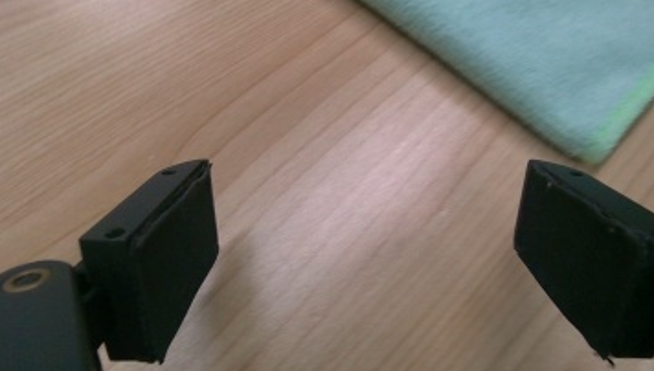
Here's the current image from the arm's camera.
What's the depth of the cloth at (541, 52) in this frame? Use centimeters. 14.0cm
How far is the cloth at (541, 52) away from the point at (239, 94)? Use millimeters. 109mm
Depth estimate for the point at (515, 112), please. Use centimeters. 13.7cm
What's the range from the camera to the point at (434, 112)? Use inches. 5.5in
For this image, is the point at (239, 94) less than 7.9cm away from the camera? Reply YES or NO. NO
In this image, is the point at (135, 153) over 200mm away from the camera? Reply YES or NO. NO
